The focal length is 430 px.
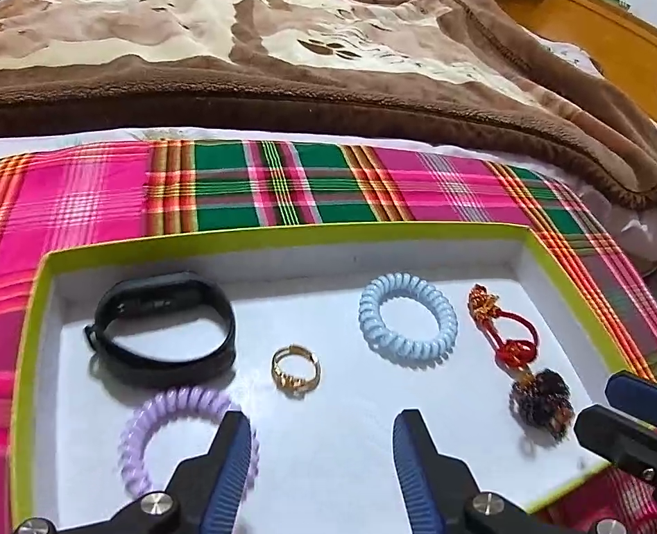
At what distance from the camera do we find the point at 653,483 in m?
0.10

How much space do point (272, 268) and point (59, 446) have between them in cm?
13.0

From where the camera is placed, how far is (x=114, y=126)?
38.0 centimetres

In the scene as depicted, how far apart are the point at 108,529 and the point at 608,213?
0.76m

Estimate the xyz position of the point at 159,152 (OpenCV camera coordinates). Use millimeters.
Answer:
(-119, -84, 281)

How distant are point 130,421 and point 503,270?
234mm

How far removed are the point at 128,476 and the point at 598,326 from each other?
244 mm

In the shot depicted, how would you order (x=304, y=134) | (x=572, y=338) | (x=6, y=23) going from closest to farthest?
(x=572, y=338) < (x=304, y=134) < (x=6, y=23)

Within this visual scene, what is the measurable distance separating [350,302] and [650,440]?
15.5 centimetres

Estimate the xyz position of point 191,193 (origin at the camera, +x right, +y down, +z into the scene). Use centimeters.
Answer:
(-8.6, -4.7, 25.8)

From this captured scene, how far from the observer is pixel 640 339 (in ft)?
0.84

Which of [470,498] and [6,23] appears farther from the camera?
[6,23]

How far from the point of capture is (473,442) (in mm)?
174

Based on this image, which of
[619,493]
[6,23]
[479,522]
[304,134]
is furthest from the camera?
[6,23]

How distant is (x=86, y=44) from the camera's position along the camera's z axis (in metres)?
0.57

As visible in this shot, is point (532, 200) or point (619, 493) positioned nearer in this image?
point (619, 493)

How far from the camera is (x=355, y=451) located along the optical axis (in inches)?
6.34

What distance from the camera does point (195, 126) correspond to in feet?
1.33

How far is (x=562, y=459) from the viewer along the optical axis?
0.573 feet

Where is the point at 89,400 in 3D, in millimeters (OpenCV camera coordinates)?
(-99, 53, 151)

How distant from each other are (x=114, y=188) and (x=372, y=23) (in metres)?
1.05

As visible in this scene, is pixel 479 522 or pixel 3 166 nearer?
pixel 479 522

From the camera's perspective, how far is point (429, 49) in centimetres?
101.0
